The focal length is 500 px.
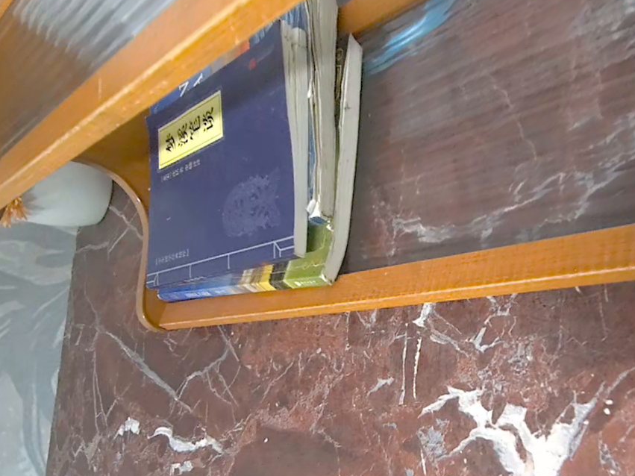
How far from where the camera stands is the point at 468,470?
23.2 centimetres

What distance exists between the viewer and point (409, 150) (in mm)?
310

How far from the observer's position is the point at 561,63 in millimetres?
242

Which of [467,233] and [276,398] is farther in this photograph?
[276,398]

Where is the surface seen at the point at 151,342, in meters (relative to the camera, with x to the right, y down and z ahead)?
(-0.152, 0.099, 0.536)

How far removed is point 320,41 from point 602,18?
16.7cm

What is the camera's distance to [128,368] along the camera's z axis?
56.4 cm

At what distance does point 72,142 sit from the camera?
0.241 metres

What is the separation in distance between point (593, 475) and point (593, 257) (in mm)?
88

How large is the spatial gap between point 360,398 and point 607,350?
0.156 meters

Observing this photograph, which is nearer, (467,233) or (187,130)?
(467,233)

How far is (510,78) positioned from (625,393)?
163 millimetres

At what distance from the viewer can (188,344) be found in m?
0.481

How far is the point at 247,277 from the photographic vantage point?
367 millimetres

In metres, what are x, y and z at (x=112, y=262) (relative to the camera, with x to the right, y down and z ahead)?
(-0.219, 0.033, 0.650)

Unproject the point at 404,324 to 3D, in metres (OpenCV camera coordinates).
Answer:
(0.051, 0.047, 0.288)

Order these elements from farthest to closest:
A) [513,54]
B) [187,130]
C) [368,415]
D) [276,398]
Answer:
[187,130], [276,398], [368,415], [513,54]

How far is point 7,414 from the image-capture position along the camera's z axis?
734mm

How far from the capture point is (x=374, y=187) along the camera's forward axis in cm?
33.0

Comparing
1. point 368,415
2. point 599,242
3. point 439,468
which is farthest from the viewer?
point 368,415

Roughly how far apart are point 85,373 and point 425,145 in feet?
1.684

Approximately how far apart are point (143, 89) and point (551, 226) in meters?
0.171

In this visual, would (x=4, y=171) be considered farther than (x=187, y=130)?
No
